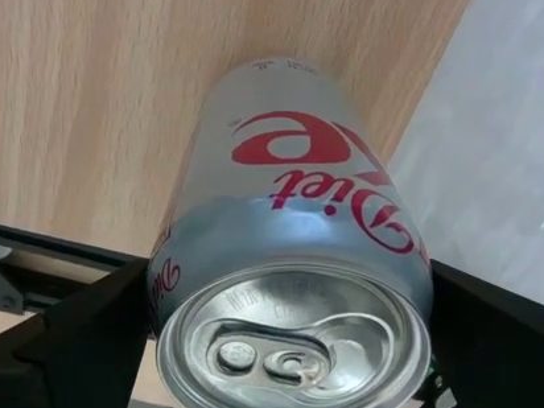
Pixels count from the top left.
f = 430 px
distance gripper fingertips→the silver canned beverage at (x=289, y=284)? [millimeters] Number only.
31

